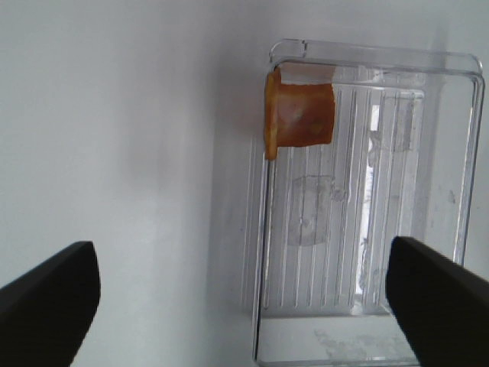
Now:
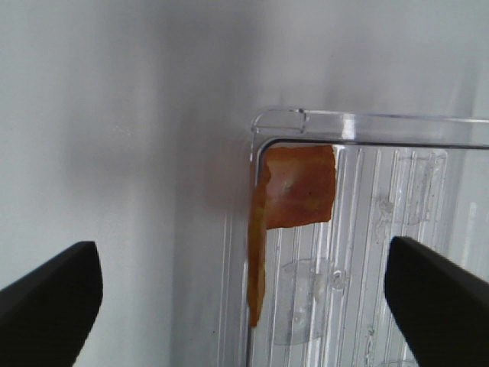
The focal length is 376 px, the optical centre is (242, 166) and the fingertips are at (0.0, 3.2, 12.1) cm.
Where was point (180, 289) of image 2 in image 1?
[217, 193]
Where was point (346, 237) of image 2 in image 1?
[344, 160]
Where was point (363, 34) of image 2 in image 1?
out of view
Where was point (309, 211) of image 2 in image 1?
[314, 134]
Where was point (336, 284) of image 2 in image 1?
[336, 198]
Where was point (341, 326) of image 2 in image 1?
[341, 234]
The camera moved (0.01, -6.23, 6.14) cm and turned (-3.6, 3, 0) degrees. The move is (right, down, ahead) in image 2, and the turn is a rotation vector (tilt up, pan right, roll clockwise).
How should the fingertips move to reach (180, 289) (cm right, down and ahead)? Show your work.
Same point in image 1: (217, 193)
Lens distortion: small
Without the rotation = (217, 193) rotated by (3.6, -3, 0) degrees = (197, 169)
Shift in y = 169 − 289 = -120 px
Pixels from centre = 169 − 166 = 3 px
Depth = (focal length × move down − pixels from centre × move ahead) ÷ shift = (376 × (-6.23) − 3 × 6.14) ÷ (-120) = (-2342.48 − 18.42) ÷ (-120) = -2360.9 ÷ (-120) = 19.7 cm
Right of the camera = (x − centre x) × depth ÷ focal length = (180 − 242) × 19.7 ÷ 376 = -3.2 cm
Down from the camera = (y − centre y) × depth ÷ focal length = (289 − 166) × 19.7 ÷ 376 = 6.4 cm
Offset = (right, down, depth) − fingertips = (-3.2, 6.4, 19.7) − (0.0, 3.2, 12.1) = (-3.2, 3.2, 7.6) cm
Between the fingers? no
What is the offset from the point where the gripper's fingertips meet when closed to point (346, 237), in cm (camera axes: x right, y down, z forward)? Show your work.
Same point in image 1: (344, 160)
Lens distortion: small
Without the rotation = (344, 160) rotated by (3.6, -3, 0) degrees = (323, 137)
Shift in y = 137 − 237 = -100 px
Pixels from centre = 137 − 166 = -29 px
Depth = (focal length × move down − pixels from centre × move ahead) ÷ shift = (376 × (-6.23) − (-29) × 6.14) ÷ (-100) = (-2342.48 − (-178.06)) ÷ (-100) = -2164.42 ÷ (-100) = 21.6 cm
Right of the camera = (x − centre x) × depth ÷ focal length = (346 − 242) × 21.6 ÷ 376 = 6.0 cm
Down from the camera = (y − centre y) × depth ÷ focal length = (237 − 166) × 21.6 ÷ 376 = 4.1 cm
Offset = (right, down, depth) − fingertips = (6.0, 4.1, 21.6) − (0.0, 3.2, 12.1) = (6.0, 0.9, 9.5) cm
Between the fingers? no
